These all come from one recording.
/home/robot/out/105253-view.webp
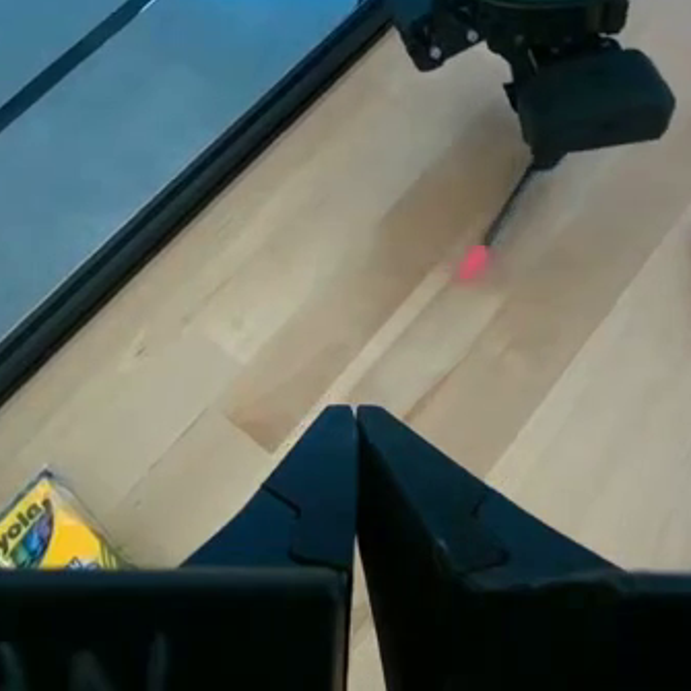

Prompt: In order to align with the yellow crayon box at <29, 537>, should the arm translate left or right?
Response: Left

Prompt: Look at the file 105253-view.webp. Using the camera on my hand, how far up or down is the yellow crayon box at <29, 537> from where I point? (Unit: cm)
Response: 15.4 centimetres down

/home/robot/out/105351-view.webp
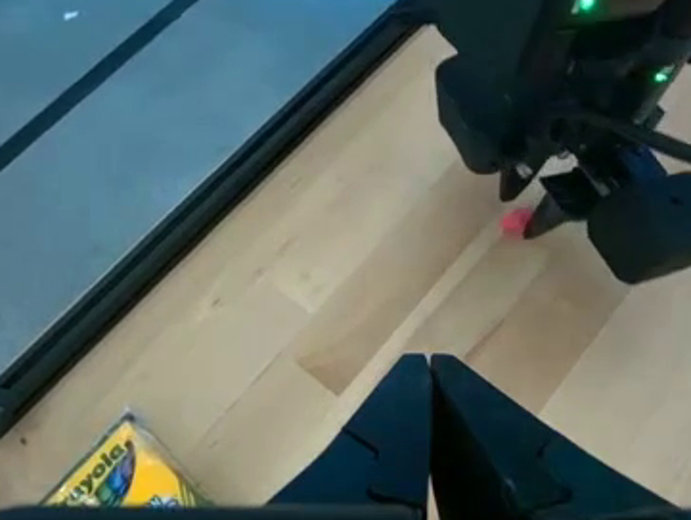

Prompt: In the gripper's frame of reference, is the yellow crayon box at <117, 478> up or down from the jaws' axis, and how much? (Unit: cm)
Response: 15.3 centimetres down

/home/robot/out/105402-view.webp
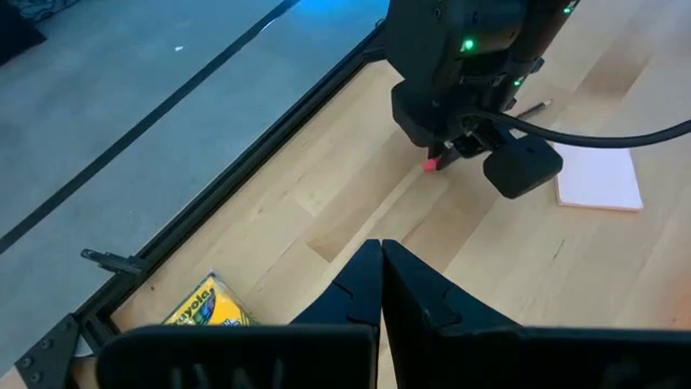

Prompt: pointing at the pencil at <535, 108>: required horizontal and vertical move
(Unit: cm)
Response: 21.1 centimetres to the right, then 1.4 centimetres up

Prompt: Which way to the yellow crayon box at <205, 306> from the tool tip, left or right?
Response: Left

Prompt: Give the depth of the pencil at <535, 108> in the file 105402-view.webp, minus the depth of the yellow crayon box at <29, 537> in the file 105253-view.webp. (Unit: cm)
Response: 8.7 centimetres

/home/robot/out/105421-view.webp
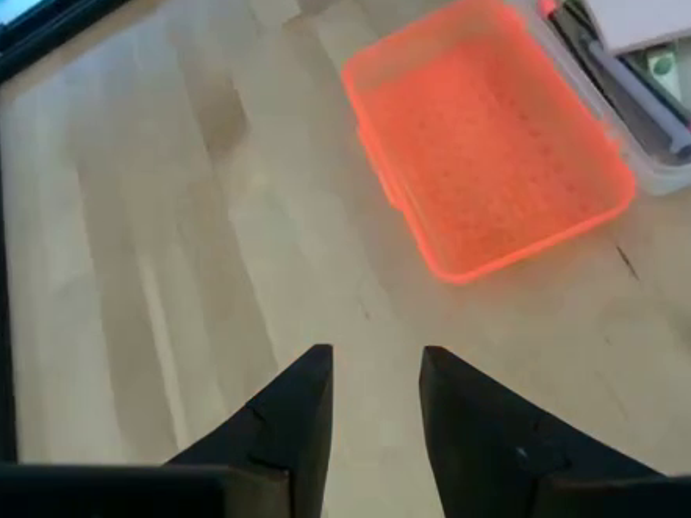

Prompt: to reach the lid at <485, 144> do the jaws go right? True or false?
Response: True

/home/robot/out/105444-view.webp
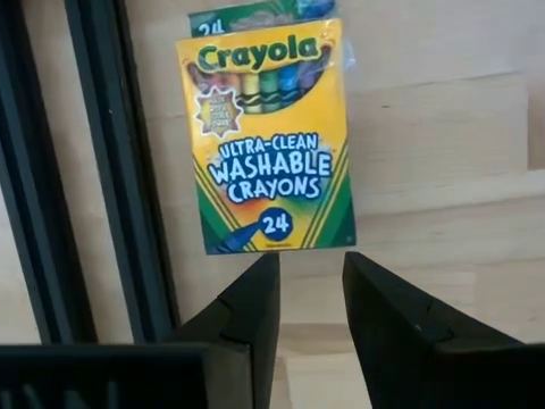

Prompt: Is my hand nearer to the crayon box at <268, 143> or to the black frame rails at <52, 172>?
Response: The crayon box

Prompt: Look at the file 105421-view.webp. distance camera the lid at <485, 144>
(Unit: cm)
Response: Approximately 37.4 centimetres

